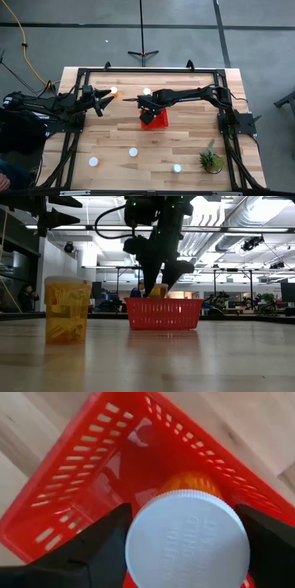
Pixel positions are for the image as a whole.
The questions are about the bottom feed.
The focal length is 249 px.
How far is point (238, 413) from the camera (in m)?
0.166
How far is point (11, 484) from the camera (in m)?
0.188
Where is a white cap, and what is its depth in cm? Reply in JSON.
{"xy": [138, 548], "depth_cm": 8.4}
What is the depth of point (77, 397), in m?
0.173
